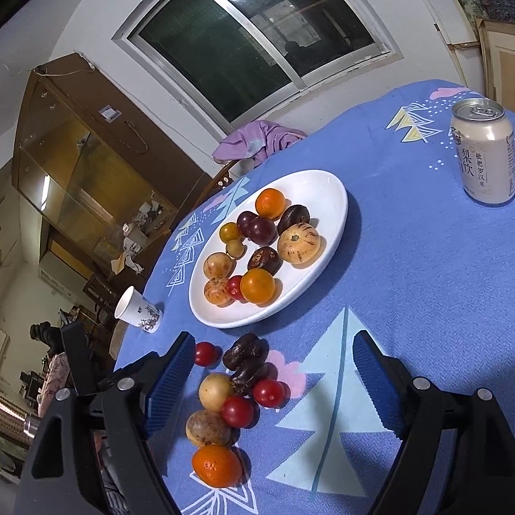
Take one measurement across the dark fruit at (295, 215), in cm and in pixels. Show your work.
Physical span ≈ 3.9 cm
Edges: (278, 223), (308, 210)
Span in the image = √((308 − 278)² + (223 − 210)²) = 33 px
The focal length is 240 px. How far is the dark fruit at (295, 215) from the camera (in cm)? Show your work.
Depth = focal length × physical span ÷ span in the image = 240 × 3.9 ÷ 33 = 28.4 cm
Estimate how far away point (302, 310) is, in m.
0.245
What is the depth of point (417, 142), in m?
0.273
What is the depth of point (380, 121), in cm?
36.0
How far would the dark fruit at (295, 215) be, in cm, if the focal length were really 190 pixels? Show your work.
Depth = focal length × physical span ÷ span in the image = 190 × 3.9 ÷ 33 = 22.5 cm
